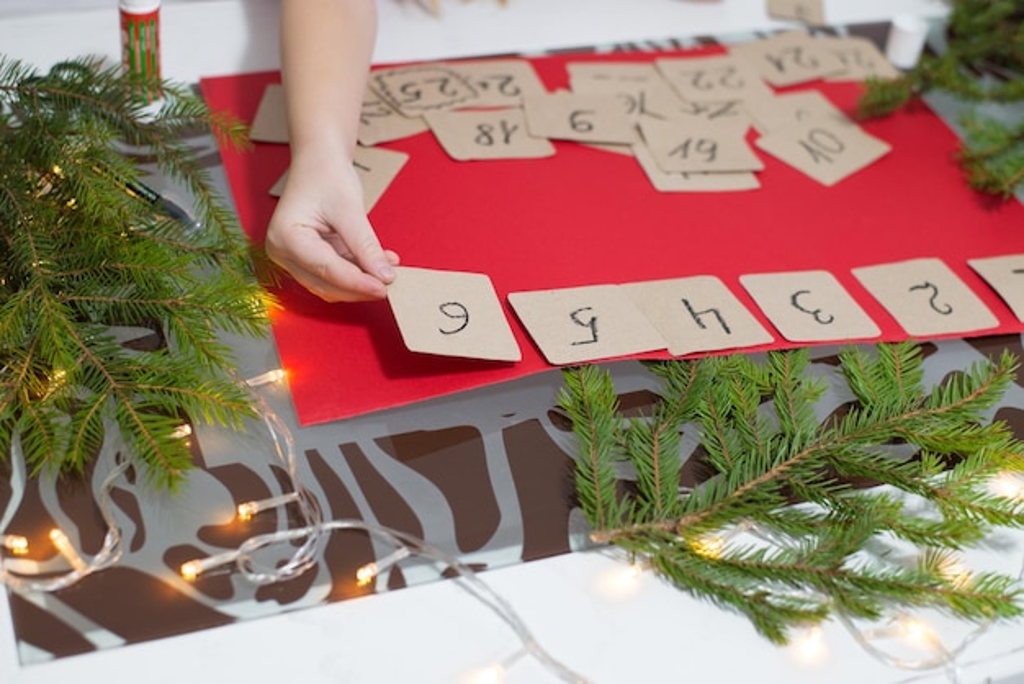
As seen in the photo, which lies farther from the camera: the cardboard square @ (x=584, y=323) or the surface at (x=637, y=76)?
surface at (x=637, y=76)
As seen in the photo, which lies farther from the camera: the string light @ (x=265, y=504) or the surface at (x=722, y=94)?
surface at (x=722, y=94)
As seen in the photo, which lies farther from the camera: the surface at (x=220, y=583) or the surface at (x=445, y=162)?
surface at (x=445, y=162)
Judging from the image, how far is the cardboard square @ (x=584, y=323) from the string light @ (x=265, y=504) (mm)? Digits only.
173
